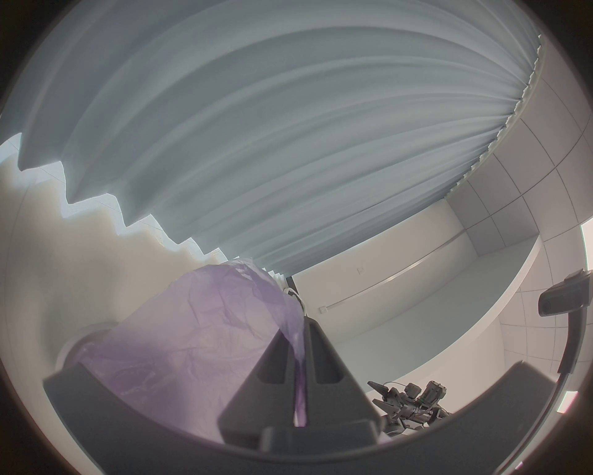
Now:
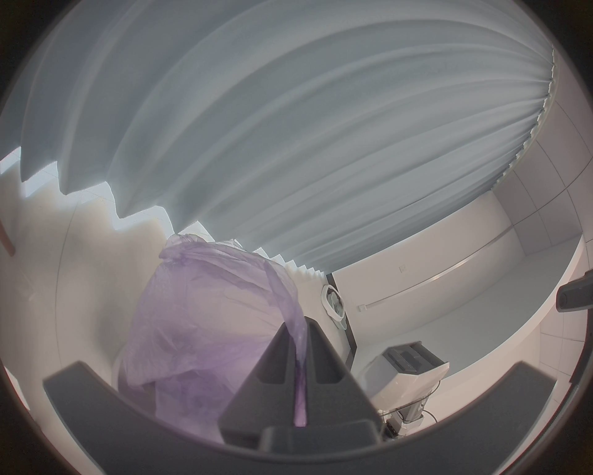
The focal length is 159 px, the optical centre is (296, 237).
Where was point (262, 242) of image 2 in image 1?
[219, 242]
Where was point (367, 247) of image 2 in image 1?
[326, 249]
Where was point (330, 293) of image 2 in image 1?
[291, 296]
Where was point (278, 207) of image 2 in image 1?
[238, 202]
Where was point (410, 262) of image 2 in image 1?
[367, 264]
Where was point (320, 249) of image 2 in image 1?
[280, 251]
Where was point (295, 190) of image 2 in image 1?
[256, 185]
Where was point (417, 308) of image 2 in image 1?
[376, 307]
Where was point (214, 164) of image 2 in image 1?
[174, 149]
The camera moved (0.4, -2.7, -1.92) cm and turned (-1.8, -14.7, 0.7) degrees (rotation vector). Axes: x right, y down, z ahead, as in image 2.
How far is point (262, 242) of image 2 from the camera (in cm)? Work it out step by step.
In image 1: (219, 242)
Lens distortion: small
Corrected for the turn = (219, 242) rotated by (1.8, 14.7, -0.7) degrees = (265, 237)
Shift in y = 237 − 242 = -5 px, too small to triangulate
Estimated depth ≈ 78.1 cm
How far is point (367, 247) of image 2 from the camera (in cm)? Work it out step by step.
In image 1: (326, 249)
Lens distortion: small
Corrected for the turn = (326, 249) rotated by (1.8, 14.7, -0.7) degrees = (371, 244)
Shift in x = 371 − 367 = 4 px, too small to triangulate
Estimated depth ≈ 138.5 cm
